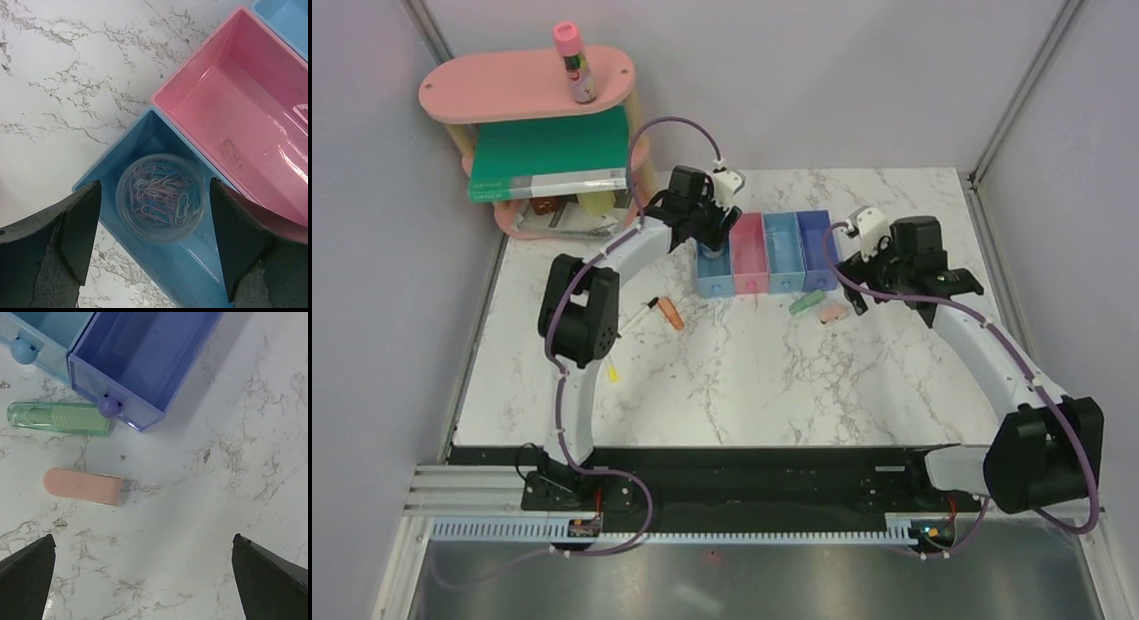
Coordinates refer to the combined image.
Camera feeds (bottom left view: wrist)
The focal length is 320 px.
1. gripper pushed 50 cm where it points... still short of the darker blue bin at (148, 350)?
no
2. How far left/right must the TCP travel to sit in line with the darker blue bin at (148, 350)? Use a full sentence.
Compared with the fingertips, the darker blue bin at (148, 350) sits off to the side by 0.5 cm right.
